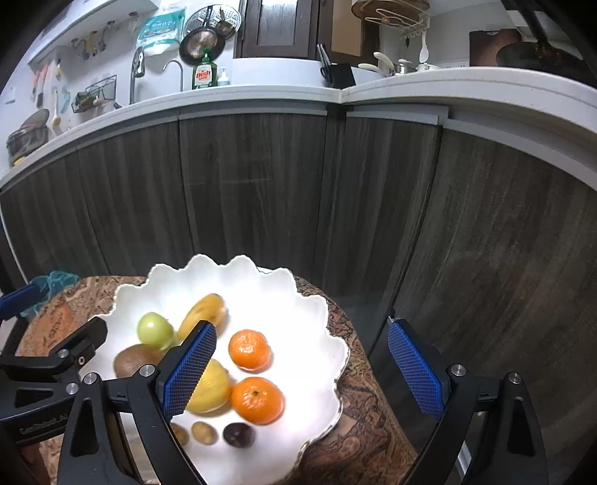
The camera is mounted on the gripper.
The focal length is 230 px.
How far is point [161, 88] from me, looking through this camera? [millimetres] 723 millimetres
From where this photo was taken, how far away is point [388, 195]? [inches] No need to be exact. 15 inches
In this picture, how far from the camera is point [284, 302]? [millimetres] 265 millimetres
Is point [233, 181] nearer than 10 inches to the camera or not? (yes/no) no
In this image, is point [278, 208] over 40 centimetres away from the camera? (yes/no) yes
